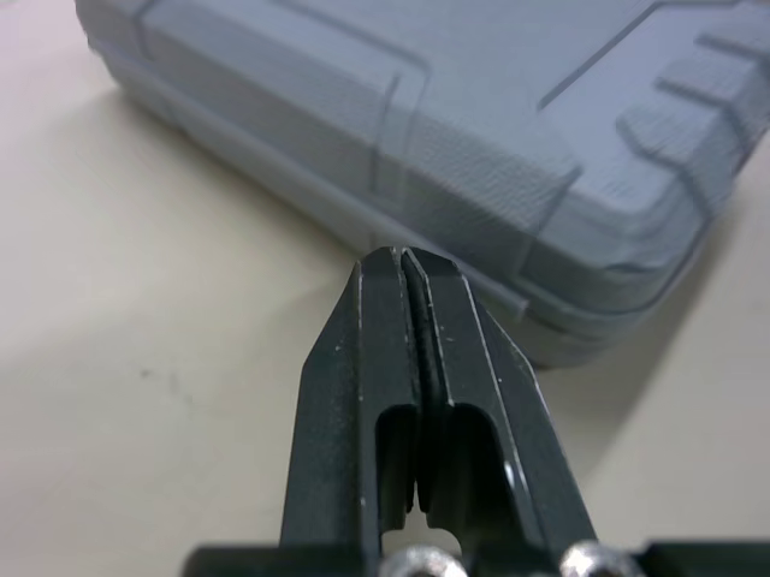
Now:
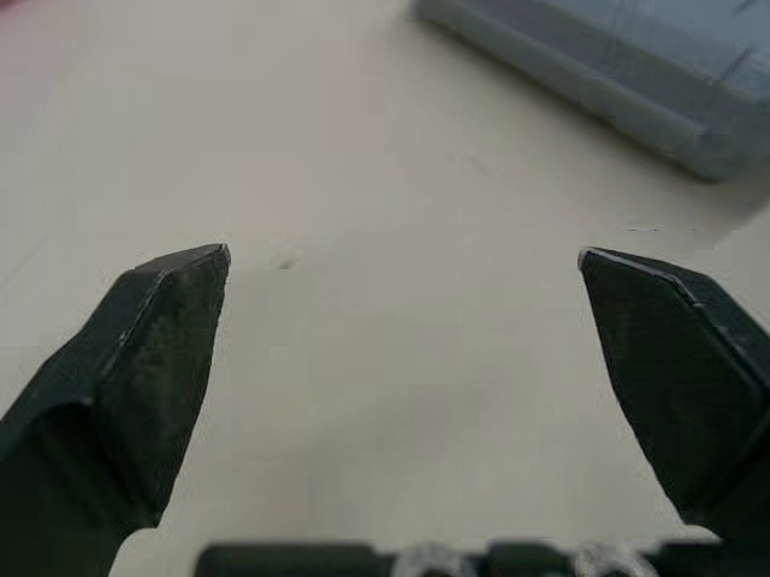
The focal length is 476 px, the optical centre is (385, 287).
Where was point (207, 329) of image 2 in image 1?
on the gripper
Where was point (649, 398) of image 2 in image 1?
on the gripper
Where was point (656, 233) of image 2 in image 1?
hidden
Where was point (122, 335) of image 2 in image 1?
on the gripper
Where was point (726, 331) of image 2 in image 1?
on the gripper
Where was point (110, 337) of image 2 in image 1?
on the gripper
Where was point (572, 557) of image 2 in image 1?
on the gripper
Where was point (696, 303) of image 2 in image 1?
on the gripper
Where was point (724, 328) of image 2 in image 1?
on the gripper
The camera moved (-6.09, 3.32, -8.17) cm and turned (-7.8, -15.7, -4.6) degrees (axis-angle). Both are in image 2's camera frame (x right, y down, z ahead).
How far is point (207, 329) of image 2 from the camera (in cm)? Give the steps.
Match in image 1: it moves with the camera, so can't triangulate
Depth ≈ 8.6 cm
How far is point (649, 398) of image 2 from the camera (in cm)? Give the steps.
Match in image 1: it moves with the camera, so can't triangulate
Depth ≈ 7.6 cm
